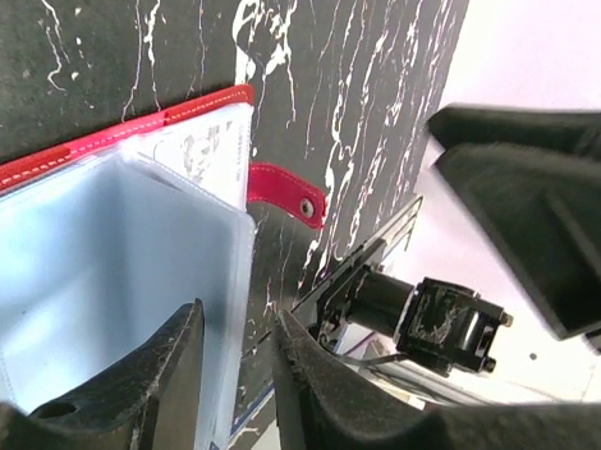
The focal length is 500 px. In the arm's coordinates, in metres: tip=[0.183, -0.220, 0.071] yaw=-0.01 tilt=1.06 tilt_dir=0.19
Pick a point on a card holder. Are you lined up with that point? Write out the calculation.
Card holder: pixel (67, 267)
Where the gripper would land if lowered straight down: (217, 308)
Error right in the image ≈ -0.017 m
Error up in the image ≈ 0.011 m
Image right, in the arm's axes = (cos(yaw), sin(yaw)) = (cos(-0.01), sin(-0.01)) = (1.000, -0.010)
Image up, in the arm's axes = (-sin(yaw), cos(yaw)) = (0.010, 1.000)
Move = error right × image right + error up × image up = -0.017 × (1.000, -0.010) + 0.011 × (0.010, 1.000) = (-0.017, 0.011) m
New position = tip + move = (0.183, -0.220) + (-0.017, 0.011) = (0.166, -0.209) m
Distance to move = √((-0.017)² + 0.011²) = 0.02025 m
Lined up (within 0.02 m)? 0.02025 ≥ 0.02, so no
